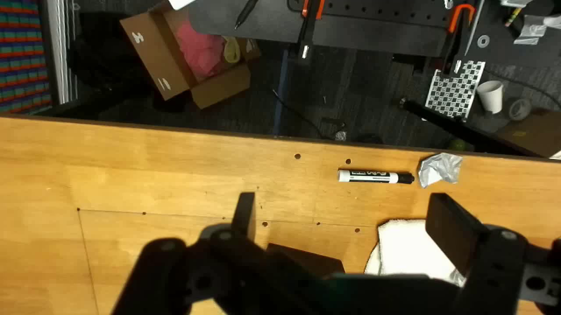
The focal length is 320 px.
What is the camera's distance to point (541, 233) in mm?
565

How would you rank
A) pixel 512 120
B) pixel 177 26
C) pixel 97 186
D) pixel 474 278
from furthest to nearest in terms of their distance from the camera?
1. pixel 512 120
2. pixel 177 26
3. pixel 97 186
4. pixel 474 278

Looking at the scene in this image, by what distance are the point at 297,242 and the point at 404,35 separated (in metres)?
0.373

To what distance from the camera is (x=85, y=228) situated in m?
0.528

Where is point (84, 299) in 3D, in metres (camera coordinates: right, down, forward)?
(-0.357, 0.255, 0.582)

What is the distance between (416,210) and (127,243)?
48.8cm

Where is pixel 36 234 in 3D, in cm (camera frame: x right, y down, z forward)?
(-40.4, 12.4, 53.0)

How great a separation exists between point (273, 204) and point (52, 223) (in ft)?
1.187

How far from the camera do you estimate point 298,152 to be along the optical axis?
492mm

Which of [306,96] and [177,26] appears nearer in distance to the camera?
[177,26]

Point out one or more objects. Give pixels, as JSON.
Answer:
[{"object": "box", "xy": [307, 260]}]

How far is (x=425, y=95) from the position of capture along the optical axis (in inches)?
54.07

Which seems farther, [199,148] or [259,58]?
[259,58]

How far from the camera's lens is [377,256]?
0.570 m

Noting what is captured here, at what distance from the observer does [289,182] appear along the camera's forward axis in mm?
511

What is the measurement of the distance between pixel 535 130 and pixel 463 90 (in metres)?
0.324

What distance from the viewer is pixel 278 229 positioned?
54.2 centimetres

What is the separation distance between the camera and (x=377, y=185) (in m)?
0.519
